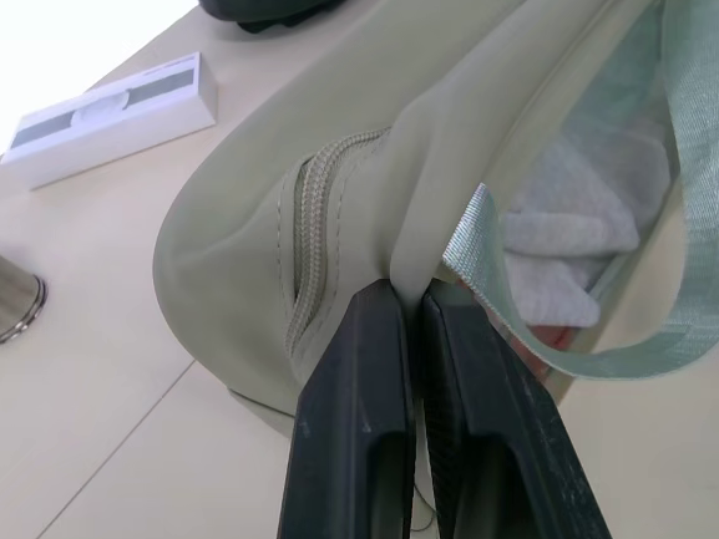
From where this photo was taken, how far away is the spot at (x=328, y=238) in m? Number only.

0.102

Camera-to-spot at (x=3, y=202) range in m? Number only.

0.451

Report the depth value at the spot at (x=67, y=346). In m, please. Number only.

0.324

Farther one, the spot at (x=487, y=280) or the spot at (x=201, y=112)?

spot at (x=201, y=112)

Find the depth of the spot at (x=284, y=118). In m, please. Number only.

0.139

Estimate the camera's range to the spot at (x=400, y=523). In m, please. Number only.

0.066

